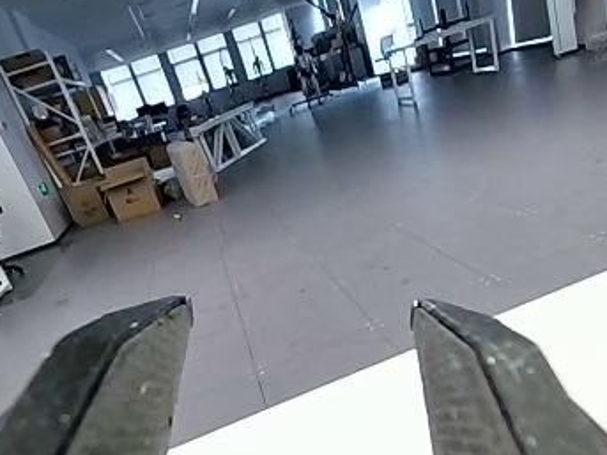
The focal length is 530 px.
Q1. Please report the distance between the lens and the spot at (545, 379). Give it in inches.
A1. The camera is 2.5 in from the spot at (545, 379).

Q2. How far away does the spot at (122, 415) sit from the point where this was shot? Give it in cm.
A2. About 6.9 cm from the camera.

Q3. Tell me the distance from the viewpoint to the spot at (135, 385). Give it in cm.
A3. 7.4 cm or so.

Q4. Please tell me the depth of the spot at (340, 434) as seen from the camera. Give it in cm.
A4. Around 38.8 cm.

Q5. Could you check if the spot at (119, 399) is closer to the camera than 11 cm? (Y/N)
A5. Y.

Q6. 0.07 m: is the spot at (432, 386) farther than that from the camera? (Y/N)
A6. Y.

